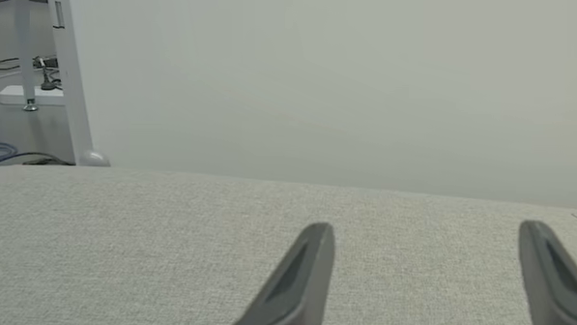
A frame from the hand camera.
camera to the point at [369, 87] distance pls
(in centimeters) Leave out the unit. 66.1
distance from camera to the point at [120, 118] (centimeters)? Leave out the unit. 76.9
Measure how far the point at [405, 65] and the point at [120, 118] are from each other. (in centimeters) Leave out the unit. 42.2
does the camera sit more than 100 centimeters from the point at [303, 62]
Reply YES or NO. NO
